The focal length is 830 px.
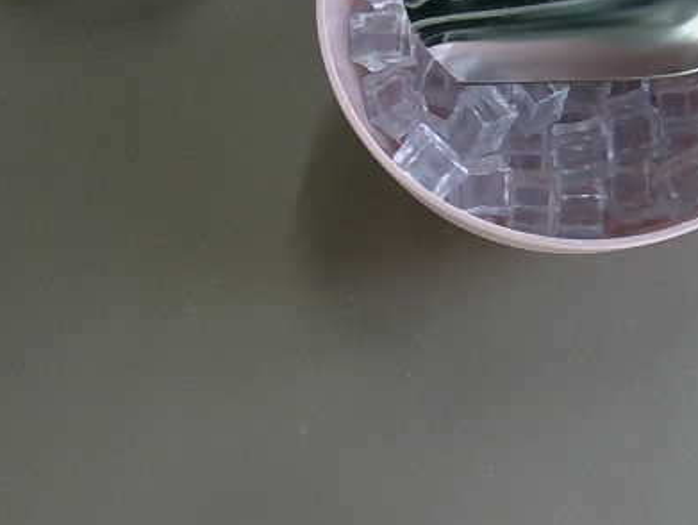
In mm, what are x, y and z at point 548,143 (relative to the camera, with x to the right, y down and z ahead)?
(84, -50, 342)

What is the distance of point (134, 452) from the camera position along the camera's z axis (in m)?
0.383

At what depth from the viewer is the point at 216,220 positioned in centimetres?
40.4

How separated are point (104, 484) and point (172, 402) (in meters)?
0.047

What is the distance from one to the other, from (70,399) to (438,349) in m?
0.172

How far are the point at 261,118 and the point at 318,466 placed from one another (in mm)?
171

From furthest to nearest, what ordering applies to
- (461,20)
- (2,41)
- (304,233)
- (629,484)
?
(2,41) → (304,233) → (629,484) → (461,20)

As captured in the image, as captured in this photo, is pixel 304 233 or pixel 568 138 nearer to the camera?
pixel 568 138

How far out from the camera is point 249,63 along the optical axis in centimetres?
42.1

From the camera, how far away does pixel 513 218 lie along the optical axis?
0.341m

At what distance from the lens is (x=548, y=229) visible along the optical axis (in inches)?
13.29

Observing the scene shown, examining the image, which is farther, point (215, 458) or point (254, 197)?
point (254, 197)

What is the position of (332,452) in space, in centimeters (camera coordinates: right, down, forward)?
(-0.7, 8.6, 37.5)

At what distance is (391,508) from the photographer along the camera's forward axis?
36.7 cm

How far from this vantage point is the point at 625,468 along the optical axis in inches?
14.25

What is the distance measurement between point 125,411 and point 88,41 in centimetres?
18.9

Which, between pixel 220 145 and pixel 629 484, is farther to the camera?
pixel 220 145

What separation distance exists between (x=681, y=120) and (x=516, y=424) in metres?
0.150

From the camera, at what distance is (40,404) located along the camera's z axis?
39.1cm

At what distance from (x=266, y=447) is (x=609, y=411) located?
15.7 cm

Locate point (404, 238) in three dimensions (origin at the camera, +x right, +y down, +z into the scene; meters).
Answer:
(0.027, -0.012, 0.394)

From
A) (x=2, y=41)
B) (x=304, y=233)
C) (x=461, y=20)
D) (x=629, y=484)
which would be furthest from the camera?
(x=2, y=41)

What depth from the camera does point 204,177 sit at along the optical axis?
0.410 metres
